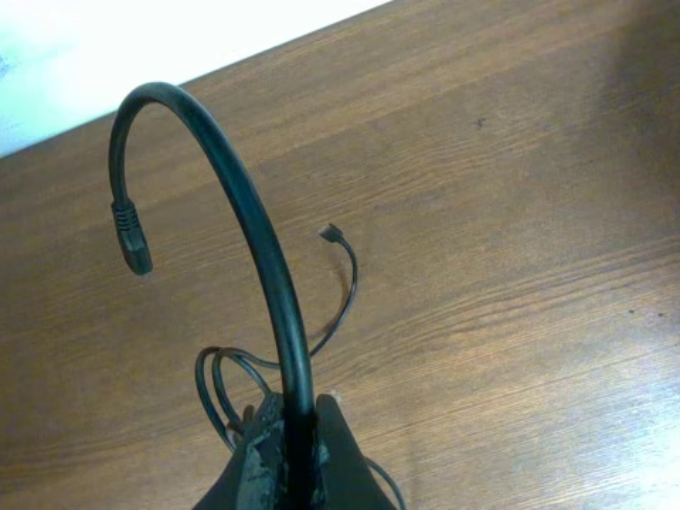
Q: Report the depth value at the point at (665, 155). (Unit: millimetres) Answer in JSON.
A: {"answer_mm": 511}
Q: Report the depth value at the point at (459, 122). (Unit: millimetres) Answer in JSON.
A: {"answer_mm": 542}
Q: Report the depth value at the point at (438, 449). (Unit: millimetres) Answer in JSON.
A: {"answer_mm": 466}
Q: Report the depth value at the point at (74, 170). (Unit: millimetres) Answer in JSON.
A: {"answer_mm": 582}
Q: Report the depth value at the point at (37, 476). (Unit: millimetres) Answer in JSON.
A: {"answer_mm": 497}
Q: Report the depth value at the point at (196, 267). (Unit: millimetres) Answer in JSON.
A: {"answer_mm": 535}
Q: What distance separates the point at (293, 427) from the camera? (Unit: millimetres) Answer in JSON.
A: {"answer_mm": 80}
